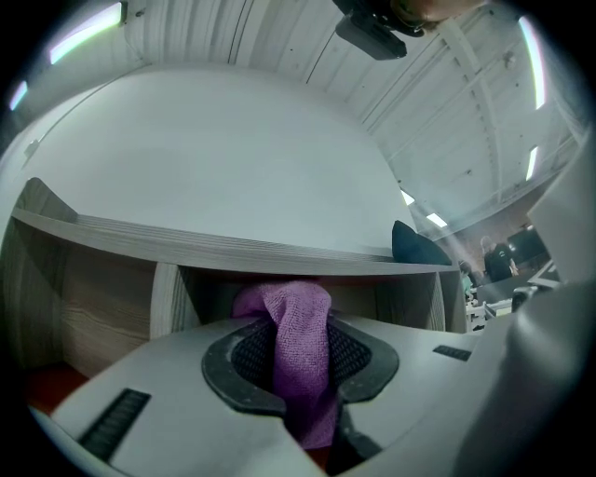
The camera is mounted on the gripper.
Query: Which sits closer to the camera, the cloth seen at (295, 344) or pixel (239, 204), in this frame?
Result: cloth seen at (295, 344)
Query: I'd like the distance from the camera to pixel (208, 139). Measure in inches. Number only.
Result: 9.7
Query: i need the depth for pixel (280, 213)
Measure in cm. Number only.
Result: 25.2
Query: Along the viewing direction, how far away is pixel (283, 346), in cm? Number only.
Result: 7.5
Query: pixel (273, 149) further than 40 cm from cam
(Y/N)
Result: N
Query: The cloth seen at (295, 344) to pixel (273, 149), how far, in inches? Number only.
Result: 14.8
